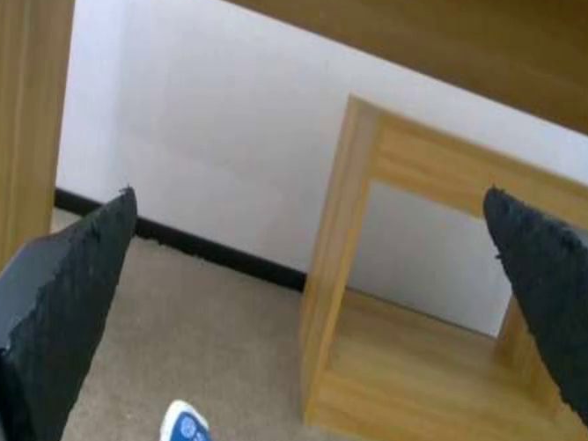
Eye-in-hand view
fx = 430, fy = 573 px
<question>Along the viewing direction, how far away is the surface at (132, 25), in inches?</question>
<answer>About 45 inches from the camera.</answer>
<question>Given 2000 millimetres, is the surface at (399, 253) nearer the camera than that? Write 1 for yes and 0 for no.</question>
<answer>1</answer>
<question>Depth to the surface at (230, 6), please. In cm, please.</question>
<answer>Roughly 112 centimetres from the viewpoint.</answer>
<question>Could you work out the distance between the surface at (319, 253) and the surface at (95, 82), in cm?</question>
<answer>roughly 72 centimetres</answer>
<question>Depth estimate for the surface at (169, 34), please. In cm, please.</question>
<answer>The surface at (169, 34) sits about 114 centimetres away.</answer>
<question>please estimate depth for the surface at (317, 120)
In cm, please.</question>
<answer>120 centimetres or so.</answer>
